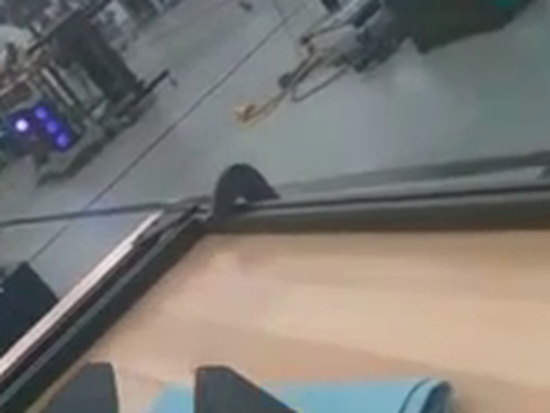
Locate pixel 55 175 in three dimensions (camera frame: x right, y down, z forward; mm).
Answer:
(-1253, -181, 4835)

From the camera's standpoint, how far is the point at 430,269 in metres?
0.522

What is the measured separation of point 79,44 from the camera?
4.785 metres

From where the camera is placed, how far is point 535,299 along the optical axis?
1.440 feet

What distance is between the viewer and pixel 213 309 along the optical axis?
66.8 centimetres

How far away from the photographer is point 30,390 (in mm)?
738

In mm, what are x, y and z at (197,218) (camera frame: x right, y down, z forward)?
(-75, 11, 813)

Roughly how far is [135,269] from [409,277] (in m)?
0.351

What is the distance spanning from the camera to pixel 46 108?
15.644 ft

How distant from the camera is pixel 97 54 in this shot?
482.9 centimetres

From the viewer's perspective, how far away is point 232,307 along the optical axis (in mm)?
651

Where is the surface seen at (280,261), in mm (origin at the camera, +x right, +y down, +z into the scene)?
(1, 41, 662)

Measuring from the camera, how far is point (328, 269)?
60.2cm

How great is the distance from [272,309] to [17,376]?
0.964ft

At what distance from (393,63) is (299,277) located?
3451 millimetres

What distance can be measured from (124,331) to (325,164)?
2759 millimetres
